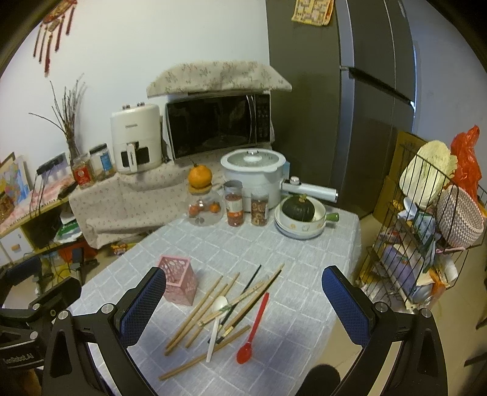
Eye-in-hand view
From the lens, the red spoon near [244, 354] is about 29.4cm away.
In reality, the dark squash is 10.1cm wide.
